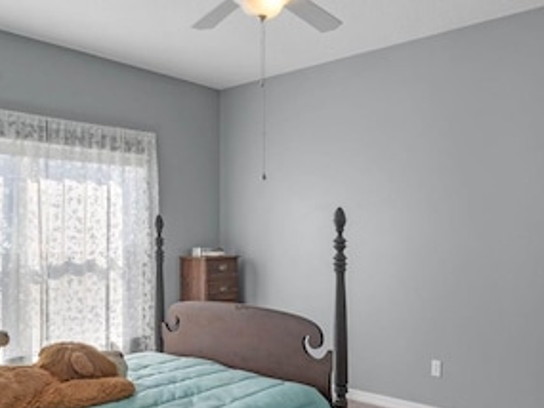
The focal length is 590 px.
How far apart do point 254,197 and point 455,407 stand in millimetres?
2417

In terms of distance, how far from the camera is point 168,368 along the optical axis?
2842 mm

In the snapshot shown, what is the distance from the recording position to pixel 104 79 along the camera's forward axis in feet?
15.4

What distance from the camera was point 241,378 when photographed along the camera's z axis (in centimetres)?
267

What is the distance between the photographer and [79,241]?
14.5ft

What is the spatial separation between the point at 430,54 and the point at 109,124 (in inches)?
98.1

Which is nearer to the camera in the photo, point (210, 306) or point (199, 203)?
point (210, 306)

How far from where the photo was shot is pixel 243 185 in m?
5.34

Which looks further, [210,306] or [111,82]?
[111,82]

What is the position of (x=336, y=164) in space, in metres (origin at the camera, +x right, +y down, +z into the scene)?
(0.52, -0.30, 4.61)

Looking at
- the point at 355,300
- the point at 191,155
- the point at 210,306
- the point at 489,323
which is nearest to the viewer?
the point at 210,306

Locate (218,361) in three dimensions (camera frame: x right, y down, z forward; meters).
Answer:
(-0.27, 0.82, 3.05)

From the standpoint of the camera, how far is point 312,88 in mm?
4801

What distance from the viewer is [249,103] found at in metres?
5.31

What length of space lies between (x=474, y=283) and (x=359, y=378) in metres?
1.21

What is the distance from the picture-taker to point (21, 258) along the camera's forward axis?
13.4ft

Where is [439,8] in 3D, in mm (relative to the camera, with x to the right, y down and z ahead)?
(1038, -1197, 3601)

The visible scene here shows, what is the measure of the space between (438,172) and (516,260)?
80cm

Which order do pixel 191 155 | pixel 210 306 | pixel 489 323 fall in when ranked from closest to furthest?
pixel 210 306
pixel 489 323
pixel 191 155

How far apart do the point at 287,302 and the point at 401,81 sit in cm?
201

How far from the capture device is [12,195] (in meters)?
4.08

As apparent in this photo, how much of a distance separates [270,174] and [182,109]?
97cm

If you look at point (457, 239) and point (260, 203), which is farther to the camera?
point (260, 203)
